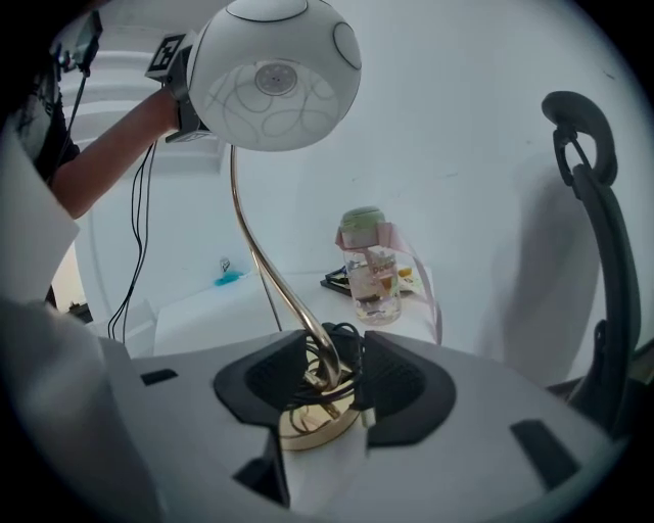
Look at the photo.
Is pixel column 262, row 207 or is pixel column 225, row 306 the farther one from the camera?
pixel column 262, row 207
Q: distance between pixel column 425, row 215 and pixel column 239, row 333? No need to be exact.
57 cm
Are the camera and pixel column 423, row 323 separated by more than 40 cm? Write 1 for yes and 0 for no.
0
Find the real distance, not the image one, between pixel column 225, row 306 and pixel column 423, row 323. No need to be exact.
58 cm
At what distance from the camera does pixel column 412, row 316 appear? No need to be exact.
23 cm
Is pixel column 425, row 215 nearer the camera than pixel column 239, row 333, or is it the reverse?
pixel column 239, row 333
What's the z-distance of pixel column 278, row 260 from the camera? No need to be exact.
78 cm
